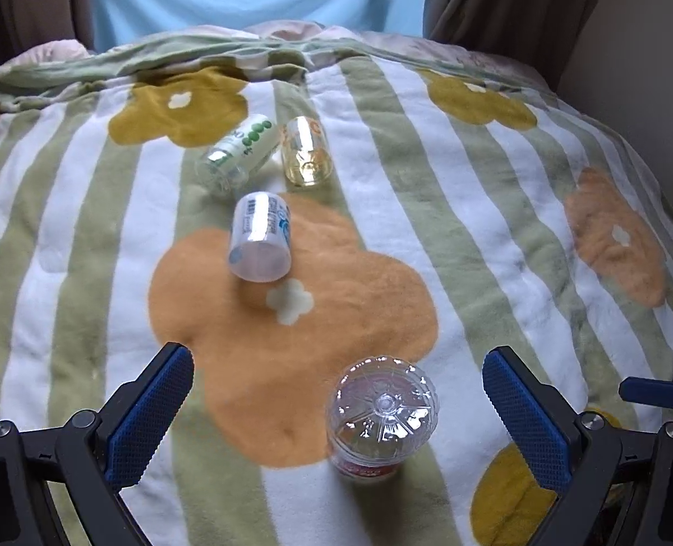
more distant: the surface at (628, 214) or the surface at (453, 476) - the surface at (628, 214)
extra depth of the surface at (344, 340) over the surface at (301, 545) - 108 mm
est. distance the surface at (310, 60) to the surface at (453, 476) - 691 mm
the surface at (310, 60) depth - 577 mm
the surface at (525, 421) z-depth - 84 mm
3D distance between the surface at (628, 214) and the surface at (58, 241) - 919 mm
